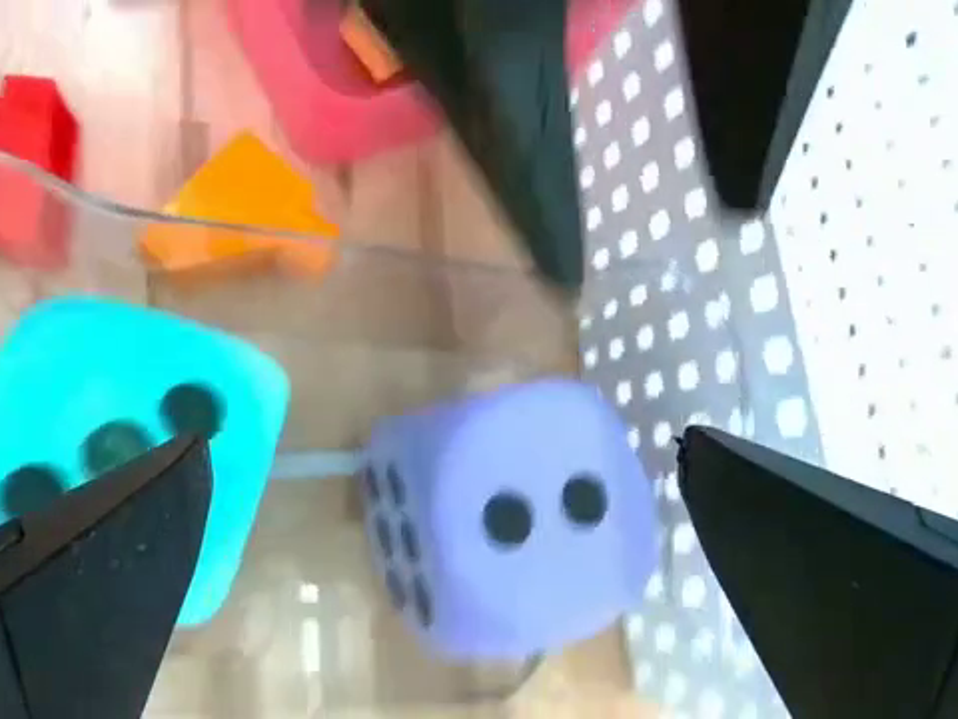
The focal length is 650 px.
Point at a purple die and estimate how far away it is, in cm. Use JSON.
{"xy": [507, 488], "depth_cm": 20.0}
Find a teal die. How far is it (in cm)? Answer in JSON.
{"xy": [112, 376], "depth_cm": 17.4}
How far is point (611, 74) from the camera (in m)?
0.276
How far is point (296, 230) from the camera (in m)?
0.259
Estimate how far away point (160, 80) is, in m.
0.285
